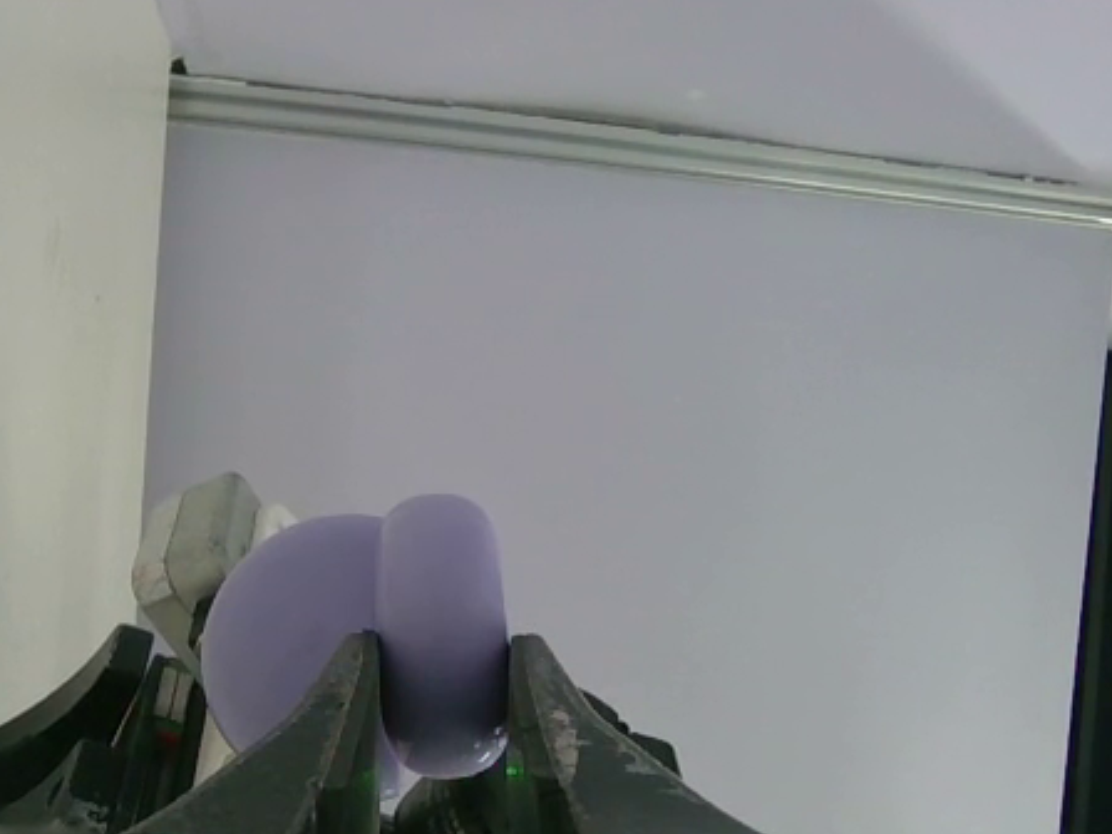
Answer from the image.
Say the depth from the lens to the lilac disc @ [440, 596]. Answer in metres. roughly 0.140 m
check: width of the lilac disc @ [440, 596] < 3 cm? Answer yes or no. yes
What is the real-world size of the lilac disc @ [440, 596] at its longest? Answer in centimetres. roughly 4.3 cm
